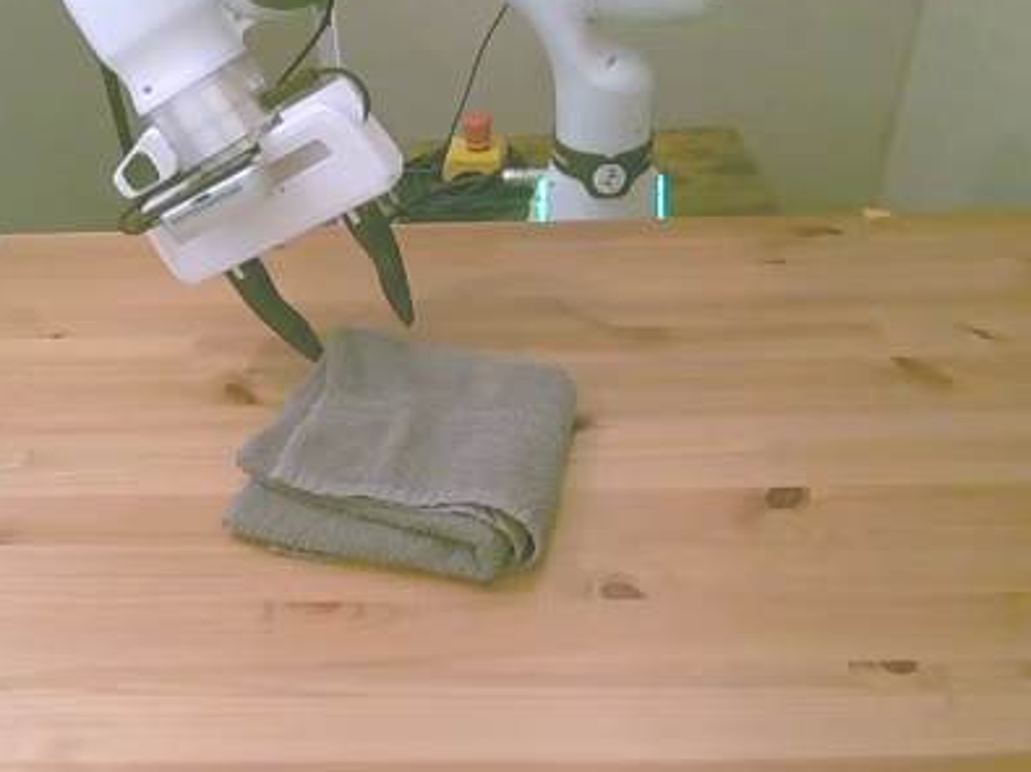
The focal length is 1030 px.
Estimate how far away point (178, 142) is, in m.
0.689
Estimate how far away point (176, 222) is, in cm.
75.6
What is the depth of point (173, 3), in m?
0.661
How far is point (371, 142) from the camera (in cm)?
69.2
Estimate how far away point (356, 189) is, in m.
0.703
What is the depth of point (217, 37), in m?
0.685
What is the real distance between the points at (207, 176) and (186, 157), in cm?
2.4
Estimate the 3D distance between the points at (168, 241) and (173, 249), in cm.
0.7
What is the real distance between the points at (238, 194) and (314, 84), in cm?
10.0
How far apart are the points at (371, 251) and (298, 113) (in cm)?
11.1
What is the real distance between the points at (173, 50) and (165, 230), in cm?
14.6
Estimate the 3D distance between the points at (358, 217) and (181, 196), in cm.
13.0
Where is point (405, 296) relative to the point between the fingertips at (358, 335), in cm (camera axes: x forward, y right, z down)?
-2.2, 3.7, -3.0
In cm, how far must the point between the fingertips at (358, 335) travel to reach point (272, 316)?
6.7
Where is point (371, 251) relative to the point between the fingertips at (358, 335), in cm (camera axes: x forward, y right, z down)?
-5.2, 1.4, -6.1
